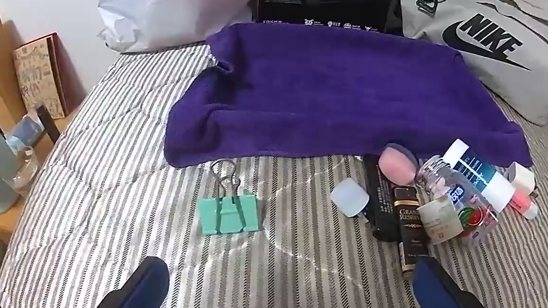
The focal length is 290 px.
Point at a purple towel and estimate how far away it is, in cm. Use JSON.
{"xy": [286, 89], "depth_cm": 31.0}
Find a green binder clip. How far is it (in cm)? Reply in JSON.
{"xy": [223, 213], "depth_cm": 20.1}
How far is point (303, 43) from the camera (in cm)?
36.7
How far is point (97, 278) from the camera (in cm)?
17.0
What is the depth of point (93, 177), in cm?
23.0
